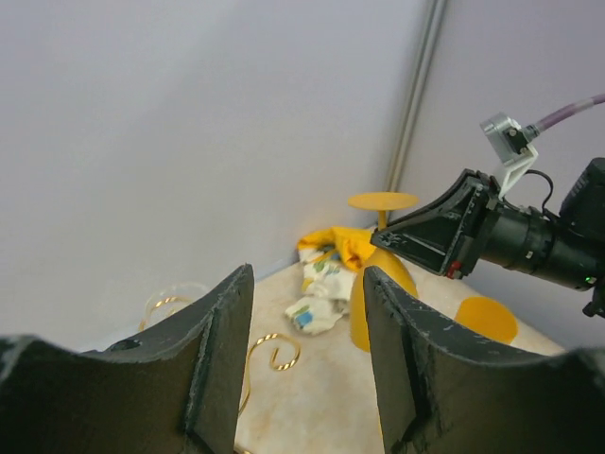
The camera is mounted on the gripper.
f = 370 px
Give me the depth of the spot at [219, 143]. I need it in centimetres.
59.3
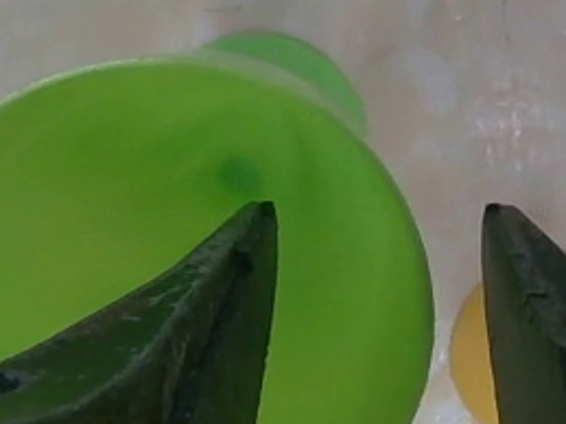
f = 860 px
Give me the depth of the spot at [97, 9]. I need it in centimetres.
29.0
